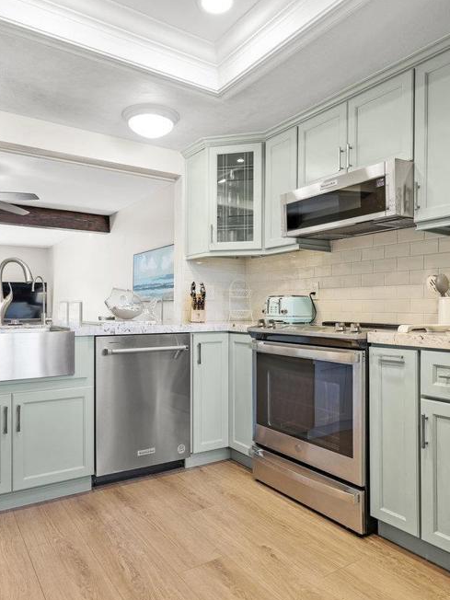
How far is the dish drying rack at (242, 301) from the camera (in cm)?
356.8
